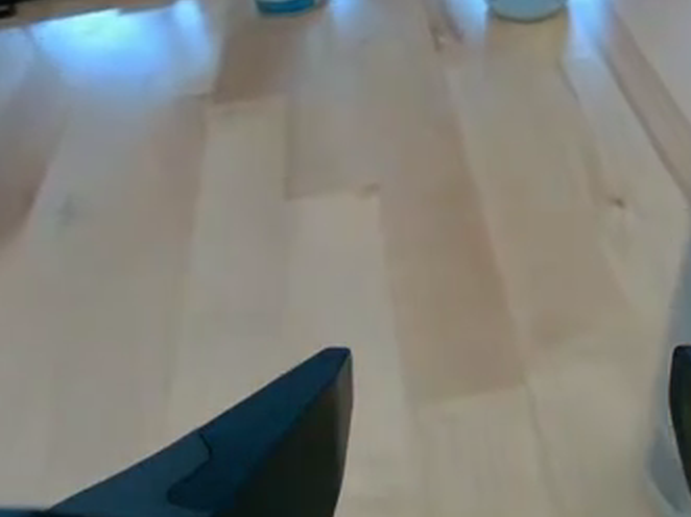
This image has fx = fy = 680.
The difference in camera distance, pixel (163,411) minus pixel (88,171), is -5 inches.
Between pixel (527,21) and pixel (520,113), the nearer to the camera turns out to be pixel (520,113).
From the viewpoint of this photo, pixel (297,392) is 3 inches away.
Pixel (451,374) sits 10 inches from the camera.
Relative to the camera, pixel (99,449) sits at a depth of 11 inches.
